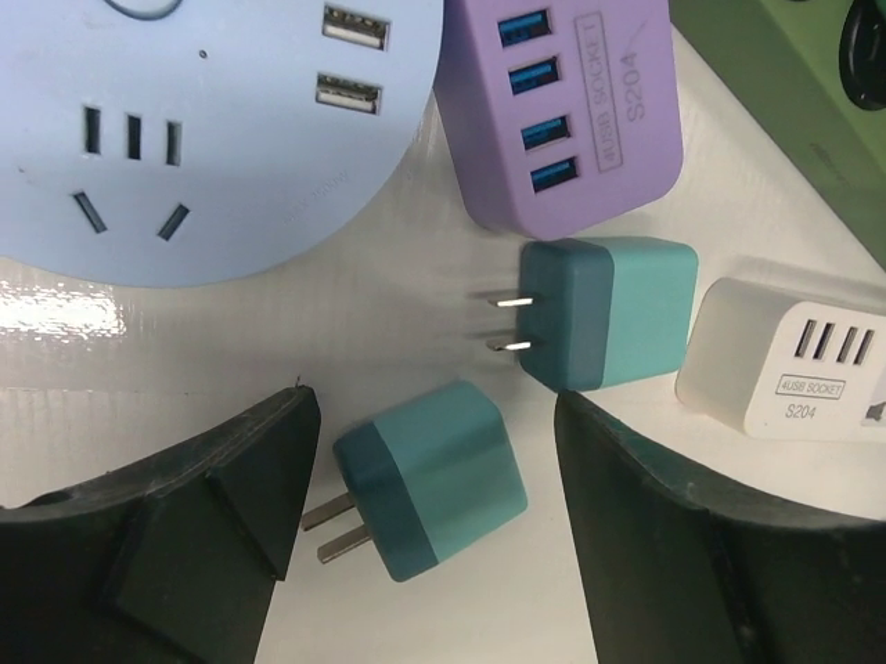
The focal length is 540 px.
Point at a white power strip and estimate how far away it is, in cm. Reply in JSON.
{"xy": [782, 365], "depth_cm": 17.3}
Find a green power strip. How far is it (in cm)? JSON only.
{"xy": [805, 62], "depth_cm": 14.3}
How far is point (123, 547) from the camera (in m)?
0.065
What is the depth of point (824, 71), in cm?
14.5
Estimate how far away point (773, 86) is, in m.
0.157
